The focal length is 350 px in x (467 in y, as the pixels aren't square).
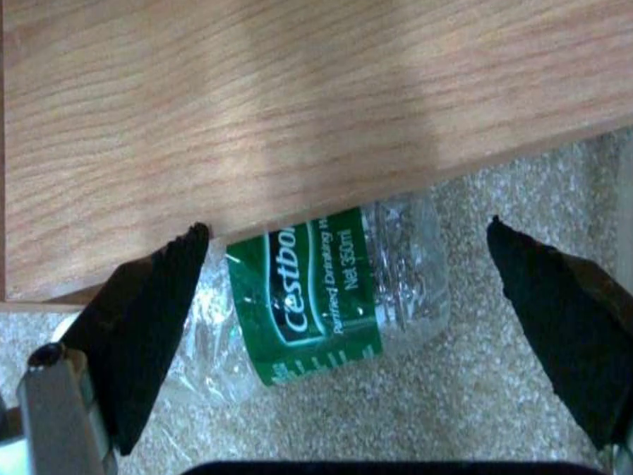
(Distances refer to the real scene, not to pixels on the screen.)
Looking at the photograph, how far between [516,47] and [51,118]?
181 millimetres

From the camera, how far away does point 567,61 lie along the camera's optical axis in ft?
0.383

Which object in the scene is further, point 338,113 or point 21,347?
point 21,347

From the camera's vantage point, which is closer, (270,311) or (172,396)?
(270,311)

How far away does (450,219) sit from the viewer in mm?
185

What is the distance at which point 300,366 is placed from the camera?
0.474 feet

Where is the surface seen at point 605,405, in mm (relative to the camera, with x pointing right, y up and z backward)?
(66, -29, -77)

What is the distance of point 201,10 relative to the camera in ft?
0.455

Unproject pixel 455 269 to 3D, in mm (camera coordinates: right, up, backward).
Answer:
(74, -13, -182)

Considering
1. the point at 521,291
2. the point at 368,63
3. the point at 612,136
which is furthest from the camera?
the point at 612,136

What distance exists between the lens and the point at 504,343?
174 millimetres

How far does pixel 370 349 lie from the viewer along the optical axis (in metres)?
0.139

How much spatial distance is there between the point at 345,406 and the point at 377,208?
3.52 inches

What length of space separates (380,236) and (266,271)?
0.150 ft

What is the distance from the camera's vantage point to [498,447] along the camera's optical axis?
0.169 meters

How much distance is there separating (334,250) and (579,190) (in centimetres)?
14.3

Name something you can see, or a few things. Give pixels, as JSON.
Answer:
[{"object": "clear plastic bottle", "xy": [329, 301]}]

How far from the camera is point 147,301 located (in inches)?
3.53
